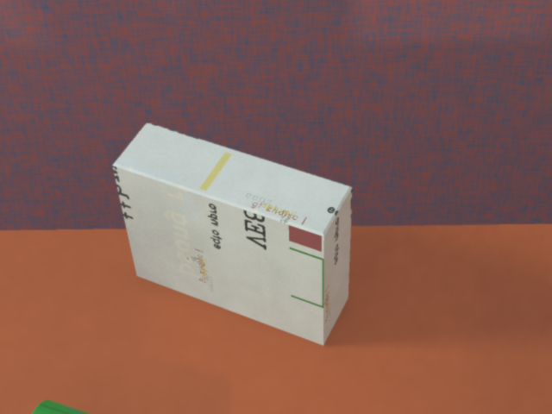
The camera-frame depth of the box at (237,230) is 14 inches.
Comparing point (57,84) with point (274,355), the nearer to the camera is point (274,355).
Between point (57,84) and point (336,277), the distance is 16 inches.
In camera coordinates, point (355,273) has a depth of 16 inches.
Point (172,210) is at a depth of 15 inches.
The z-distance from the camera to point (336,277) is 15 inches.
